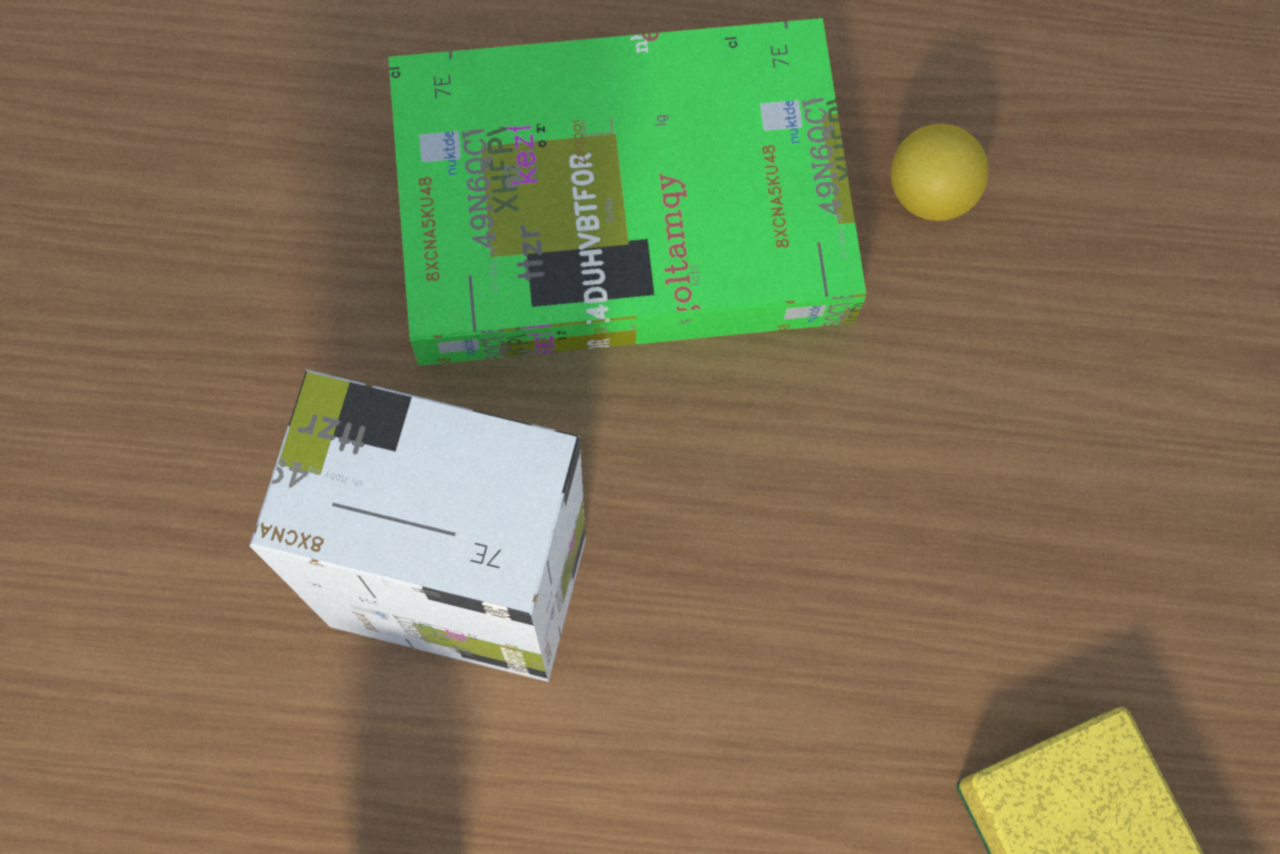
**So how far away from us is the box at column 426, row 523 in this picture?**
about 0.539 m

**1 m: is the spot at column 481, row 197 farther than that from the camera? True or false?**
false

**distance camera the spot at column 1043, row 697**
about 0.692 m

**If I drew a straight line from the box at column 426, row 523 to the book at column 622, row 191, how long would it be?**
about 0.230 m

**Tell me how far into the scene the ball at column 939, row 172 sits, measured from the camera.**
about 0.714 m

